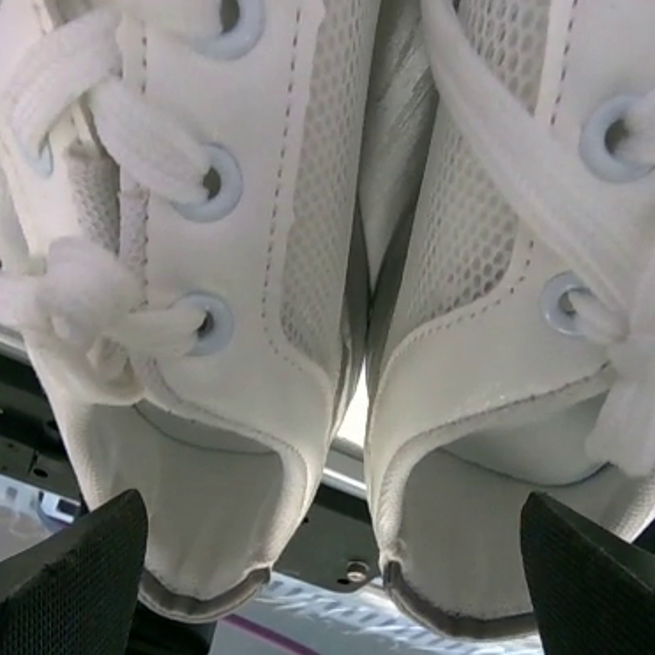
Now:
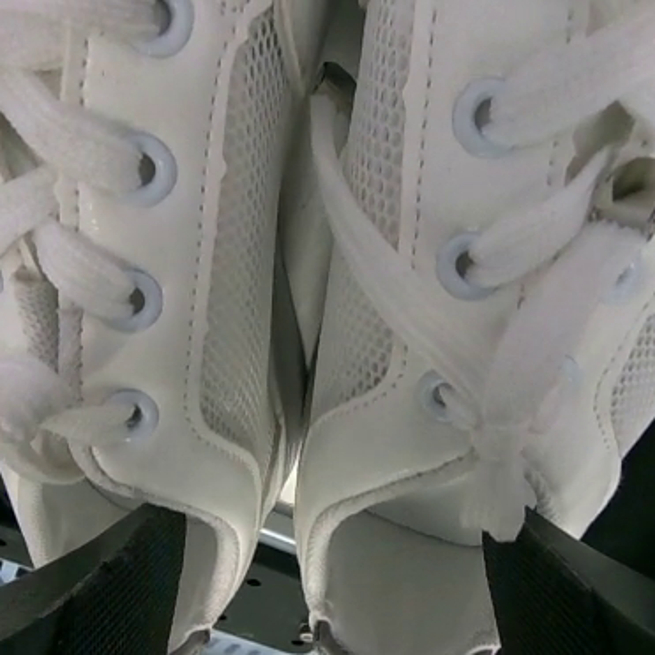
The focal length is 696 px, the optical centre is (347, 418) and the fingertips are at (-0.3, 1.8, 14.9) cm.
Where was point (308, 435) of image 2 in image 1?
[392, 355]
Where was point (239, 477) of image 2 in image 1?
[313, 401]
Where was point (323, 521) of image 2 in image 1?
[409, 454]
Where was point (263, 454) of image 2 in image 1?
[334, 379]
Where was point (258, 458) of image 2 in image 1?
[331, 381]
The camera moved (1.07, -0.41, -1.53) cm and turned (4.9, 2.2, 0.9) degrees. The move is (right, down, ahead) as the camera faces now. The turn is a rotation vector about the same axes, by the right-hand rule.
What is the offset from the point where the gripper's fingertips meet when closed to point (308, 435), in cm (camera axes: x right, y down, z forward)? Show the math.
Same point in image 1: (392, 355)
Lens distortion: small
Corrected for the turn = (392, 355) rotated by (-4.9, -2.2, -0.9) degrees = (365, 414)
Parallax in x = 365 - 308 = 57 px
Pixels from centre = 365 - 347 = 18 px
Depth = (focal length · move right - pixels from centre · move ahead) / parallax = (696 · 1.07 - 18 · (-1.53)) / 57 = (744.72 - (-27.54)) / 57 = 772.26 / 57 = 13.5 cm
Right of the camera = (x - centre x) · depth / focal length = (308 - 347) · 13.5 / 696 = -0.8 cm
Down from the camera = (y - centre y) · depth / focal length = (435 - 418) · 13.5 / 696 = 0.3 cm
From the fingertips = (right, down, depth) - fingertips = (-0.8, 0.3, 13.5) - (-0.3, 1.8, 14.9) = (-0.5, -1.5, -1.4) cm
Would the fingertips close on that exact spot? no
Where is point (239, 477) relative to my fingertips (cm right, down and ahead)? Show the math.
Same point in image 1: (313, 401)
Lens distortion: small
Corrected for the turn = (313, 401) rotated by (-4.9, -2.2, -0.9) degrees = (286, 461)
Parallax in x = 286 - 239 = 47 px
Pixels from centre = 286 - 347 = -61 px
Depth = (focal length · move right - pixels from centre · move ahead) / parallax = (696 · 1.07 - (-61) · (-1.53)) / 47 = (744.72 - 93.33) / 47 = 651.39 / 47 = 13.9 cm
Right of the camera = (x - centre x) · depth / focal length = (239 - 347) · 13.9 / 696 = -2.2 cm
Down from the camera = (y - centre y) · depth / focal length = (477 - 418) · 13.9 / 696 = 1.2 cm
From the fingertips = (right, down, depth) - fingertips = (-2.2, 1.2, 13.9) - (-0.3, 1.8, 14.9) = (-1.9, -0.6, -1.0) cm
Would the fingertips close on that exact spot? maybe
